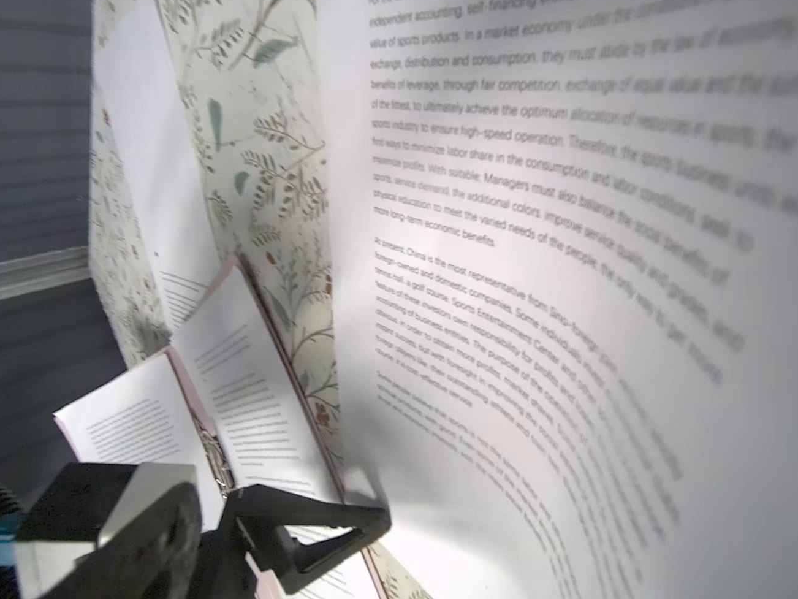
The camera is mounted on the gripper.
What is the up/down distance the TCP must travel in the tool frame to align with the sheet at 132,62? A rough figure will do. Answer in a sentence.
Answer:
On the wrist cam picture, the sheet at 132,62 is away from where the fingers aim, vertically, by 8 centimeters up.
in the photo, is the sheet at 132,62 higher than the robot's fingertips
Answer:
Yes.
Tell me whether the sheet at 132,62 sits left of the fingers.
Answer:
yes
